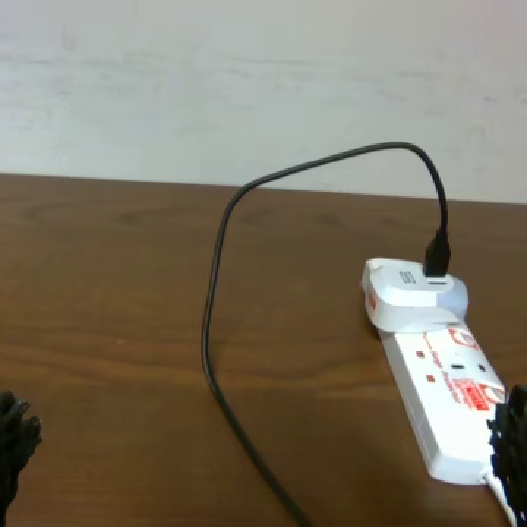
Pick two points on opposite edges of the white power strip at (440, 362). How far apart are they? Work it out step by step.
True size ≈ 15.8 cm
Opposite edges: (401, 260), (486, 483)
Apparent size = √((486 − 401)² + (483 − 260)²) = 239 px
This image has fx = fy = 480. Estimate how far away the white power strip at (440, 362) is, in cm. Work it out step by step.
Depth = focal length × true size ÷ apparent size = 480 × 15.8 ÷ 239 = 31.7 cm
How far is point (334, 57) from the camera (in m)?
0.524
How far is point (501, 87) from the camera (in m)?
0.536
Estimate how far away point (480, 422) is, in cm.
27.6
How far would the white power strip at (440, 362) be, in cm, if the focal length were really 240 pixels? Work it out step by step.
Depth = focal length × true size ÷ apparent size = 240 × 15.8 ÷ 239 = 15.9 cm
